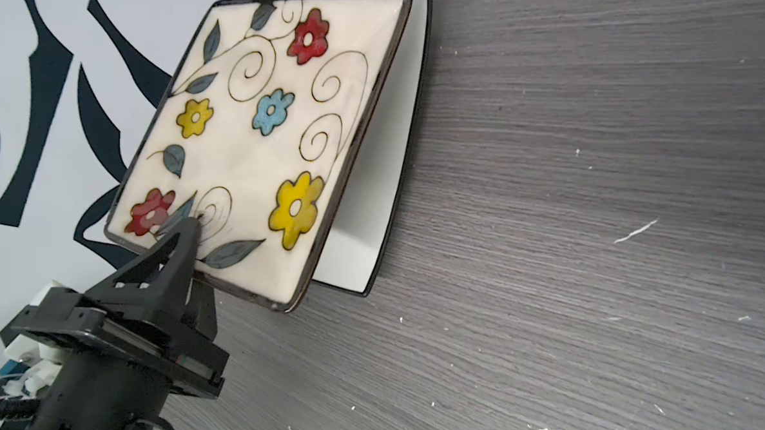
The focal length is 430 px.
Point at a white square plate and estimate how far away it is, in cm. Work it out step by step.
Location: (384, 176)
Endpoints: (340, 288), (424, 50)
Size in pixels = sqrt((424 - 340)^2 + (288 - 50)^2) = 252 px
Real size: about 17.4 cm
Distance = focal length * real size / size in pixels = 430 * 17.4 / 252 = 29.7 cm
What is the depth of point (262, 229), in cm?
28.4
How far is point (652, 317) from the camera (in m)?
0.226
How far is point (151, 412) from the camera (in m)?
0.247
